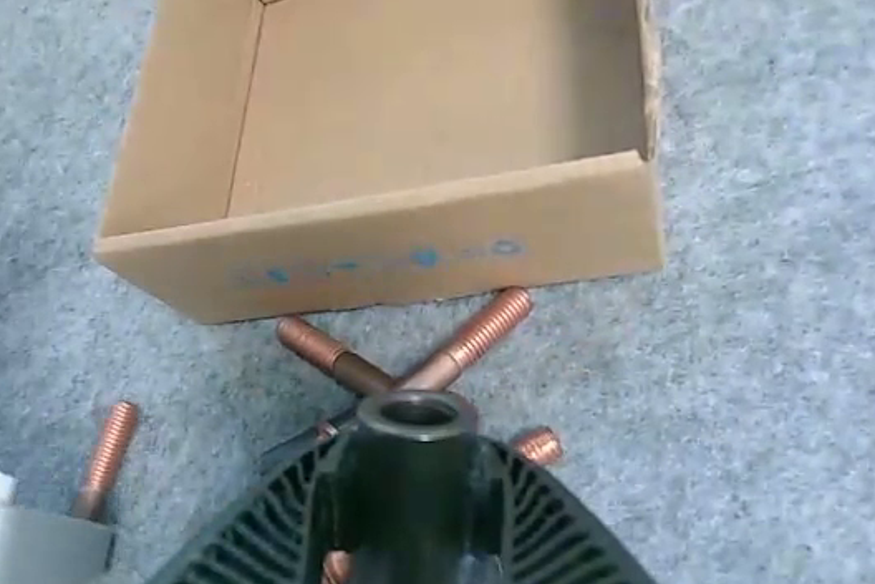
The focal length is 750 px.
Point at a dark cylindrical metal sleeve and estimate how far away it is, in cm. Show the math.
Location: (411, 445)
Opposite edges: (355, 516), (471, 516)
Size in the image = 471 − 355 = 116 px
True size ≈ 1.8 cm
Depth = focal length × true size ÷ size in the image = 750 × 1.8 ÷ 116 = 11.6 cm
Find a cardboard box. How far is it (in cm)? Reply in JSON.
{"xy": [393, 108], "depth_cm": 26.2}
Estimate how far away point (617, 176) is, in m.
0.164
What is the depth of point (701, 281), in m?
0.201
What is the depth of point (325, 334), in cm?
23.0
